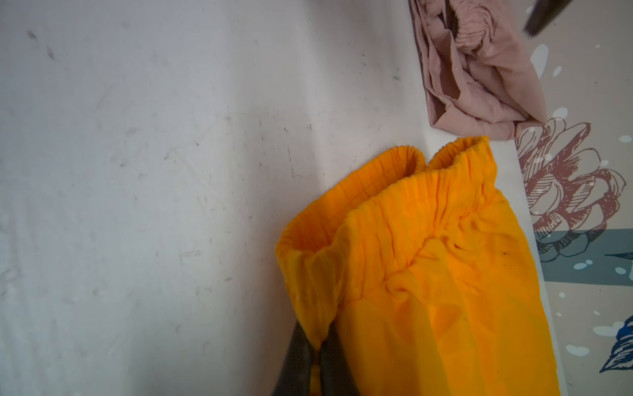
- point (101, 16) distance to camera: 9 centimetres
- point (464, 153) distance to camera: 13 centimetres
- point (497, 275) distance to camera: 18 centimetres
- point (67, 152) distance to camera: 8 centimetres
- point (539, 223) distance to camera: 42 centimetres
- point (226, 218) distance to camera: 11 centimetres
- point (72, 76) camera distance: 8 centimetres
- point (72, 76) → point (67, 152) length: 3 centimetres
